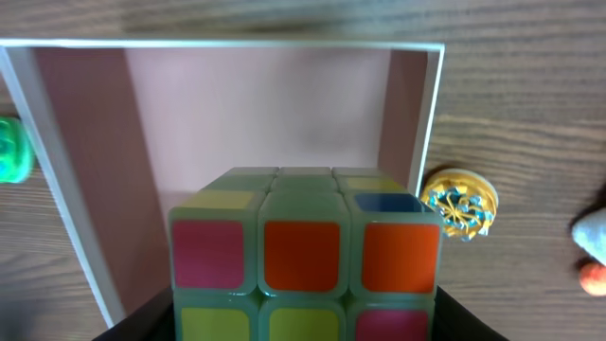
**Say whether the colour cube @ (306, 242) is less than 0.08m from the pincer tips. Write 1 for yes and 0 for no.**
1

